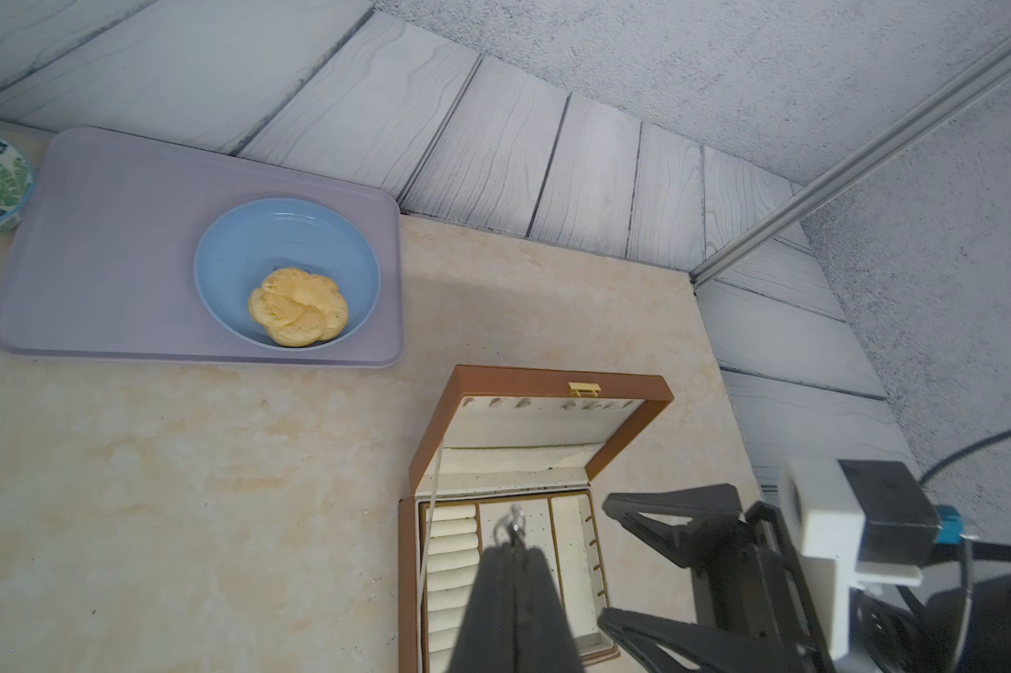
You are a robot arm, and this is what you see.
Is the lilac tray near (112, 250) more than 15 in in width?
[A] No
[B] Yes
A
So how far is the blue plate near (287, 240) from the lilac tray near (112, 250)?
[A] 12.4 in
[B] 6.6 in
B
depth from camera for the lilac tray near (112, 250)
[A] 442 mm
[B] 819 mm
A
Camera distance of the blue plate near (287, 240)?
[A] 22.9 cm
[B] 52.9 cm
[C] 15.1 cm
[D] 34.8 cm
B
